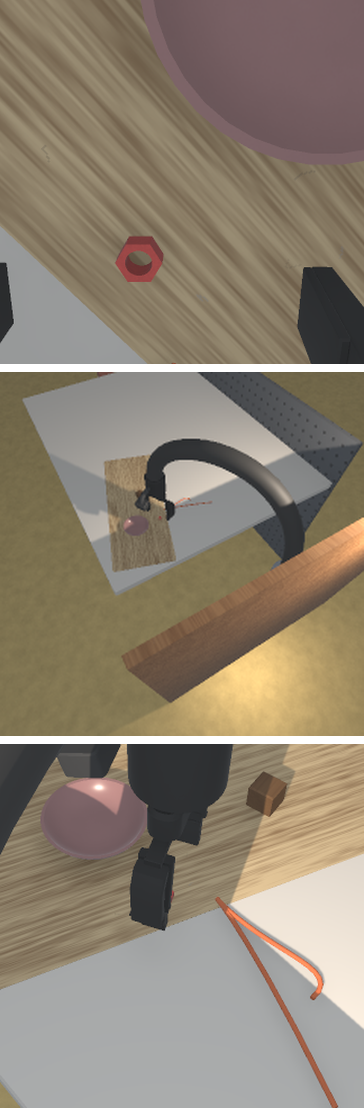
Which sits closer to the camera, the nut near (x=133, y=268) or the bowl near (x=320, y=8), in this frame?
bowl
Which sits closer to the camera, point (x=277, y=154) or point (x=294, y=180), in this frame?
point (x=277, y=154)
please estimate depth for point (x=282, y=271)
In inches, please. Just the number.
5.4
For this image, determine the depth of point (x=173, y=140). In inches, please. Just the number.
4.9
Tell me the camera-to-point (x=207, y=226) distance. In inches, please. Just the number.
5.2
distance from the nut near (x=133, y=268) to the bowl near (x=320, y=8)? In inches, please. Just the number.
3.7
